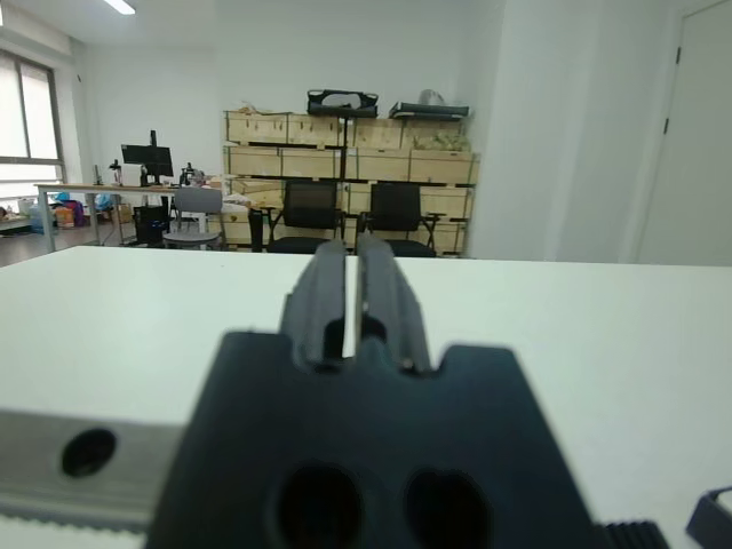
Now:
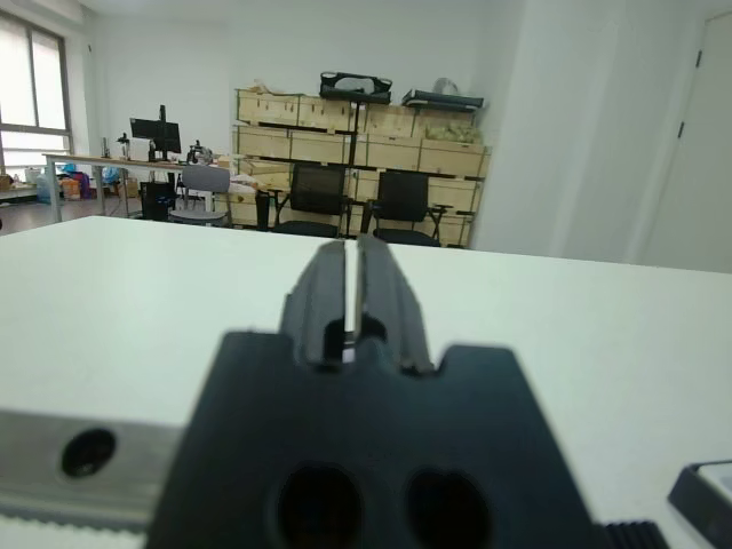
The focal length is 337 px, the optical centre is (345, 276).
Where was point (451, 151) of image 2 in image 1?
[440, 160]
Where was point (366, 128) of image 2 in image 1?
[355, 142]
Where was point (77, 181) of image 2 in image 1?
[70, 209]
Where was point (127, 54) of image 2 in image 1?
[116, 82]
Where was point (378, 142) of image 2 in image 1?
[367, 155]
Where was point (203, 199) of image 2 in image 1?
[196, 220]
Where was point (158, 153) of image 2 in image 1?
[150, 178]
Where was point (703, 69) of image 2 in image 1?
[683, 65]
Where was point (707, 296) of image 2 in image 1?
[707, 294]
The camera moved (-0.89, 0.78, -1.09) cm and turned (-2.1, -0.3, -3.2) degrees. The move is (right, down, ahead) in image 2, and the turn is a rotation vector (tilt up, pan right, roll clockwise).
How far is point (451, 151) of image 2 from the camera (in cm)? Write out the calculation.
Match in image 1: (440, 160)
Lens distortion: small
Corrected for the turn = (440, 160) rotated by (2.1, 0.3, 3.2) degrees = (450, 151)
Disparity in x = 450 − 451 = -1 px, too small to triangulate
Depth ≈ 249.6 cm
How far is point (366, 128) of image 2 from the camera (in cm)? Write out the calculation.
Match in image 1: (355, 142)
Lens distortion: small
Corrected for the turn = (355, 142) rotated by (2.1, 0.3, 3.2) degrees = (365, 128)
Disparity in x = 365 − 366 = -1 px, too small to triangulate
Depth ≈ 255.2 cm
